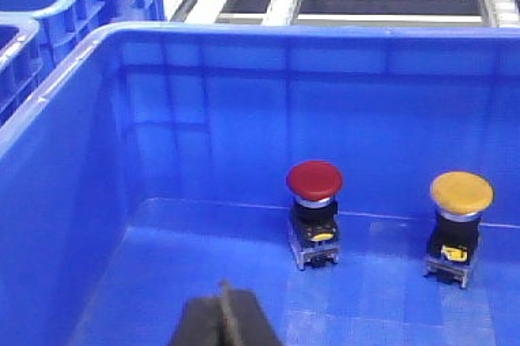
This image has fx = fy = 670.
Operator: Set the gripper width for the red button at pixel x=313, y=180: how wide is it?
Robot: Roughly 3.8cm
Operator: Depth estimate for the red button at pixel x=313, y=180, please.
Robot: Roughly 46.2cm
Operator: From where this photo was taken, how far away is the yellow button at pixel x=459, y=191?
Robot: Roughly 43.9cm
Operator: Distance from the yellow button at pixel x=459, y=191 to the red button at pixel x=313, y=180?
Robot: Roughly 9.4cm
